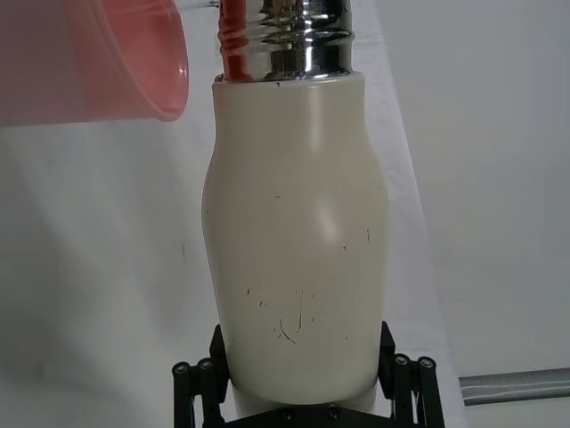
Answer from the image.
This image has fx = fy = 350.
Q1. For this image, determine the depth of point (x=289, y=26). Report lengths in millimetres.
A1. 91 mm.

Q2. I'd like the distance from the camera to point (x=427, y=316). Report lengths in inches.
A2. Close to 20.2 in.

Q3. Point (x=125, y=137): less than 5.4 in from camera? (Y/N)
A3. N

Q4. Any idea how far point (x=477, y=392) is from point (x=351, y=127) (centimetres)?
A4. ~73.3 cm

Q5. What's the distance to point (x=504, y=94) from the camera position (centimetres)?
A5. Point (x=504, y=94) sits about 64.0 cm away.

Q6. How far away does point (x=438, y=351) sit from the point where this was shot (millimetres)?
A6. 501 mm or so.

